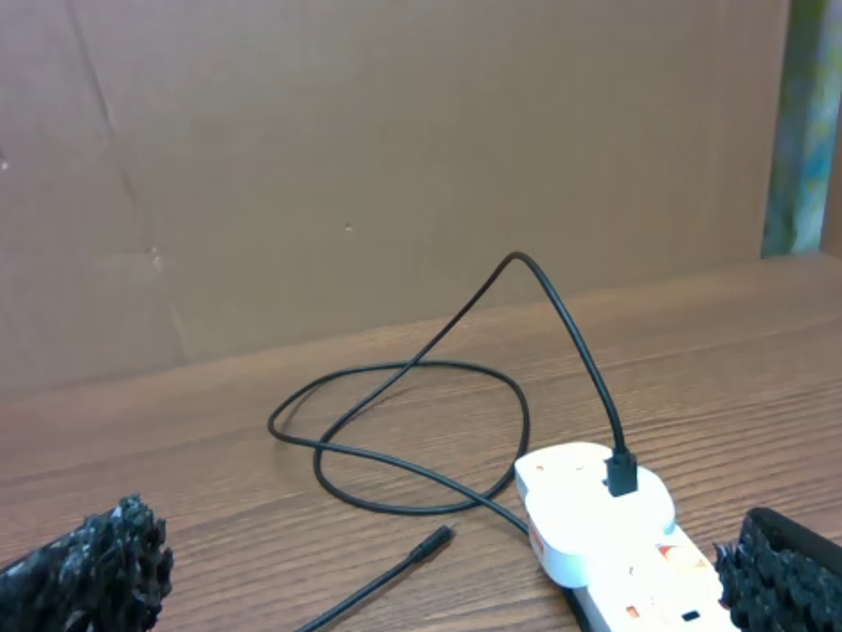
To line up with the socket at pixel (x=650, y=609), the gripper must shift right.
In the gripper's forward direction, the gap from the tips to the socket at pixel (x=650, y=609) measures 0.11 meters.
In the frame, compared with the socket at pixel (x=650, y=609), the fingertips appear higher.
